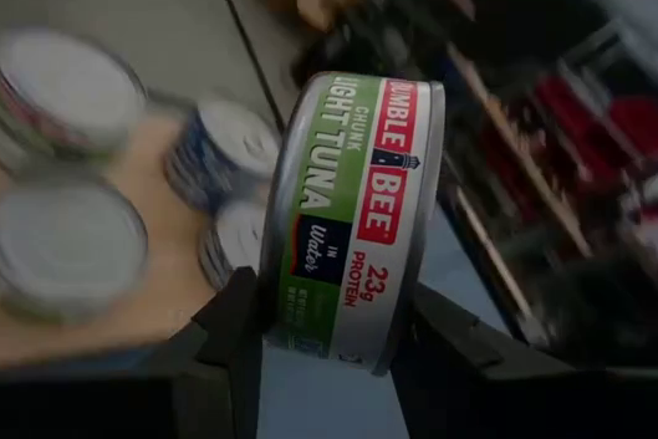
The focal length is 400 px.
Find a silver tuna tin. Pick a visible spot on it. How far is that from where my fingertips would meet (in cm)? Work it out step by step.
Where the fingertips would meet: pixel (327, 289), depth ≈ 11.0 cm
Silver tuna tin: pixel (351, 221), depth ≈ 8.2 cm
Ahead = object depth − fingertip depth = 8.2 − 11.0 = -2.8 cm
Right of the fingertips ≈ 0.2 cm
Down from the fingertips ≈ -1.8 cm
Distance = √(ahead² + right² + down²) = √((-2.8)² + 0.2² + (-1.8)²) = 3.3 cm
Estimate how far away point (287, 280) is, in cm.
8.7
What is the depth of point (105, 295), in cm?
22.7
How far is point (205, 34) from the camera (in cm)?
213.6
